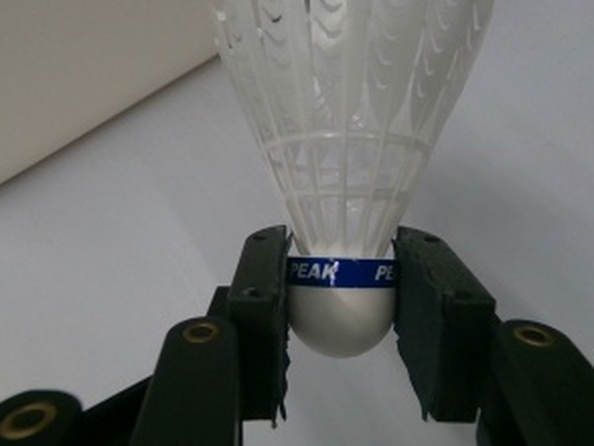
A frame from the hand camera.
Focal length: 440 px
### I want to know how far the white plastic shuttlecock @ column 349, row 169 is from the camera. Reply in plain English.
By my estimate, the white plastic shuttlecock @ column 349, row 169 is 0.086m from the camera.

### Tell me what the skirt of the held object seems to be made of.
It seems to be made of translucent white plastic.

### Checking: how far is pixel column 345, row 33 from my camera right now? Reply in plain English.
The estimated depth of pixel column 345, row 33 from the camera is 0.077m.

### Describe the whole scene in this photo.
A black two-fingered gripper is holding a white shuttlecock by its base, with the skirt pointing away from the gripper. A blue band with white lettering runs around the base. Behind it is a plain, pale grey-white surface, with a beige area in the upper left corner.

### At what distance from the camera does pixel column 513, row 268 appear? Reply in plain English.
The range from the camera to pixel column 513, row 268 is 0.169m.

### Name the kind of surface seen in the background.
A plain, pale grey-white surface

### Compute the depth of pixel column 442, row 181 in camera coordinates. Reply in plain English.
Relative to the camera, pixel column 442, row 181 sits at a depth of 0.188m.

